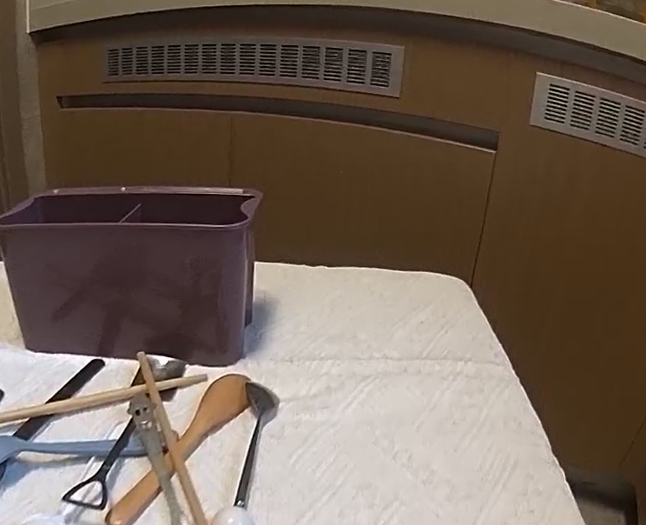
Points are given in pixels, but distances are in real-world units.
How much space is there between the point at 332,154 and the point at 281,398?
58.1 centimetres

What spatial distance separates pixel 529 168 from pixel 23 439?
0.718 metres

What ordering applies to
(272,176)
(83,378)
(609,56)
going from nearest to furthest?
(83,378) → (609,56) → (272,176)

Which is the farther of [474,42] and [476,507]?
[474,42]

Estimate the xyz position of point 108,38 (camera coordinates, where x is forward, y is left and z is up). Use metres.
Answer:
(0.940, 0.408, 0.463)

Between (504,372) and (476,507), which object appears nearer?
(476,507)

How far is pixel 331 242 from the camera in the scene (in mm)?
915

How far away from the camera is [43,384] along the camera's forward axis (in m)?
0.337

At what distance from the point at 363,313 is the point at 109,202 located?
0.233m

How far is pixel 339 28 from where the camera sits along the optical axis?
779 millimetres

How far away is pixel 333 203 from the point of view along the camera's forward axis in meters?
0.888

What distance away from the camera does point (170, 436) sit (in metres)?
0.288

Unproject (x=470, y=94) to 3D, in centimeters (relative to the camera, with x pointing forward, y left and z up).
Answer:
(74.3, -21.4, 25.3)

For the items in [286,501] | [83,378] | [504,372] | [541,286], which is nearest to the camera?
[286,501]

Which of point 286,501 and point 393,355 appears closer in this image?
point 286,501

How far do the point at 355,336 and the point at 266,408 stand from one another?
0.116 meters

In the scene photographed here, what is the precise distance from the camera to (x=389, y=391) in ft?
1.184

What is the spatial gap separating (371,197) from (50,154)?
748mm

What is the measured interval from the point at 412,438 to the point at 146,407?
169 mm

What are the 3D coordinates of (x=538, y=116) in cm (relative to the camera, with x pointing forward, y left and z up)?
(71.1, -30.8, 22.2)

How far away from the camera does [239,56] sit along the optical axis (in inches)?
33.85

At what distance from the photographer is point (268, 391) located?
0.345 metres

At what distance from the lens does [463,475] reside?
0.957 feet
